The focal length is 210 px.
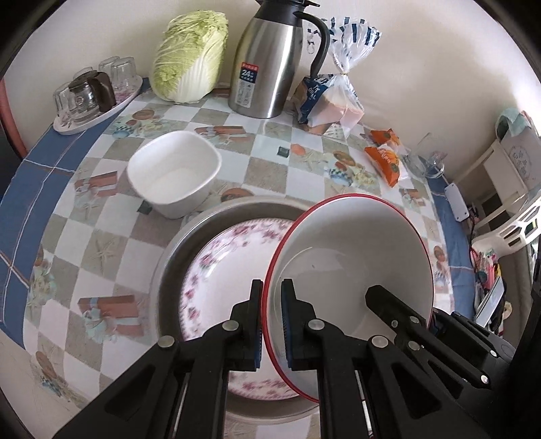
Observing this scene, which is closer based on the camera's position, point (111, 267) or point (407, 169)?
point (111, 267)

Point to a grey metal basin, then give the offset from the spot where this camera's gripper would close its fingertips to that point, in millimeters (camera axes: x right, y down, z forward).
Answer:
[169, 267], offset (-89, -3, 37)

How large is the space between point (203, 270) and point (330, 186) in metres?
0.254

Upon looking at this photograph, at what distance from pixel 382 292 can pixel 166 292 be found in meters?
0.173

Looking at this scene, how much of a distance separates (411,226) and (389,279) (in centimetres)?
4.5

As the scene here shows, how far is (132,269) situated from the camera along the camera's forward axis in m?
0.210

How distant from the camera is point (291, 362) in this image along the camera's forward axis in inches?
2.52

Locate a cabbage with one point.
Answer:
(189, 54)

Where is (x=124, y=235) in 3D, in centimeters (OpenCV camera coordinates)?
(-19.0, 0.4, 22.4)

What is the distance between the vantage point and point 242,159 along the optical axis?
12.61 inches

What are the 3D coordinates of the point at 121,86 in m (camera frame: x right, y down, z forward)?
(-0.374, -0.367, 0.323)

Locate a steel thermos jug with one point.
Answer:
(271, 61)

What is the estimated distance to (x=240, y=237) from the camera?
0.208 meters

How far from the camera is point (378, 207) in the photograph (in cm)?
11.3

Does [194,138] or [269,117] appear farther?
[269,117]

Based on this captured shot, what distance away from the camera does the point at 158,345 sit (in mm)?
61

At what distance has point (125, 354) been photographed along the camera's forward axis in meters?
0.164

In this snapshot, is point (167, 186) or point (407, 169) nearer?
point (167, 186)

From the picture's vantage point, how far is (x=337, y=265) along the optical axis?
0.493 feet

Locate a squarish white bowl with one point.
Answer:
(174, 176)

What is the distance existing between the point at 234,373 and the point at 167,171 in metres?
0.277
